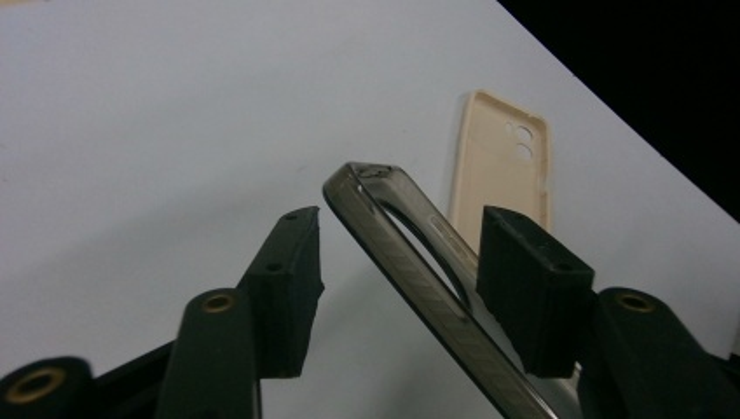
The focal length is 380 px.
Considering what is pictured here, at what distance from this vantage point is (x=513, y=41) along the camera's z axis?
0.404 m

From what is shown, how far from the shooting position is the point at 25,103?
20.9cm

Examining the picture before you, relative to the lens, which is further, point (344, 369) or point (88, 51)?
point (88, 51)

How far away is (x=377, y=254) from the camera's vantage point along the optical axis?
0.347ft

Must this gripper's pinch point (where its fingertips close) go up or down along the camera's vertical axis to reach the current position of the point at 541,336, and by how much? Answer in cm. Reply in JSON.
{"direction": "down", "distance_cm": 1.7}

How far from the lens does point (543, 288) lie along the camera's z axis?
0.238 ft

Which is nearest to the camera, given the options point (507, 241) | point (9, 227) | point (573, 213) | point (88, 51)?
point (507, 241)

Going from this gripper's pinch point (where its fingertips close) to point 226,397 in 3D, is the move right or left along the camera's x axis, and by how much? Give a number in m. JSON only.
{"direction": "left", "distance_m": 0.028}

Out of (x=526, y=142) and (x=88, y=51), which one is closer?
(x=88, y=51)

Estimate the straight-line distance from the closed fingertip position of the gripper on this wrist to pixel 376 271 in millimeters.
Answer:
126

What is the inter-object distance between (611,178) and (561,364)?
1.130ft

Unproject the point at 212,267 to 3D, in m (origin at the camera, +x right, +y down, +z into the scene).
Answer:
(-0.085, 0.032, 0.204)

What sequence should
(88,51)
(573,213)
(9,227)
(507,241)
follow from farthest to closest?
(573,213)
(88,51)
(9,227)
(507,241)

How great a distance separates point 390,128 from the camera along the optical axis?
293 millimetres

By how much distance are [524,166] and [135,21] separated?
313 millimetres

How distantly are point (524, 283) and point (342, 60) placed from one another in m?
0.272

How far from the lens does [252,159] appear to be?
24.1cm

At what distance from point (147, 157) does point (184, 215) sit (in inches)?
1.68

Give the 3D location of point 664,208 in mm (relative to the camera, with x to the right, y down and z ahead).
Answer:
(284, -1, 362)

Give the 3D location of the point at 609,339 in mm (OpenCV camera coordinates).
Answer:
(40, 21, 62)

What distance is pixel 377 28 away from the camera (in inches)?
13.43

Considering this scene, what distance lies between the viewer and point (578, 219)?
318 mm

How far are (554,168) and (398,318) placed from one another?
209 mm

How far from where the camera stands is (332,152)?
26.5 centimetres

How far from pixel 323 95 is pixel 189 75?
0.304ft

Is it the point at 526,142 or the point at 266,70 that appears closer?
the point at 266,70

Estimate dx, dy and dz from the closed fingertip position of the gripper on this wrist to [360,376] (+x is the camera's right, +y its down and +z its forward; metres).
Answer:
(-0.015, 0.083, 0.092)
